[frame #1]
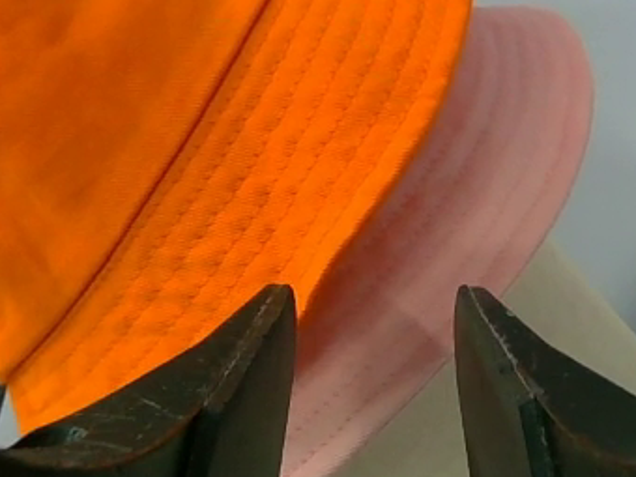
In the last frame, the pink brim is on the right.
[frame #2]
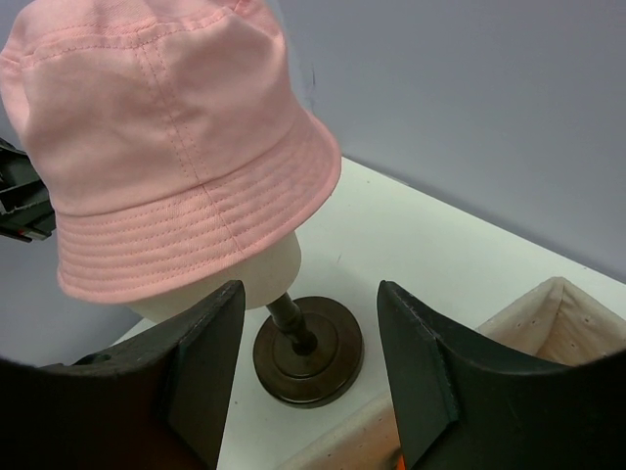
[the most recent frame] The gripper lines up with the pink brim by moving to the left.
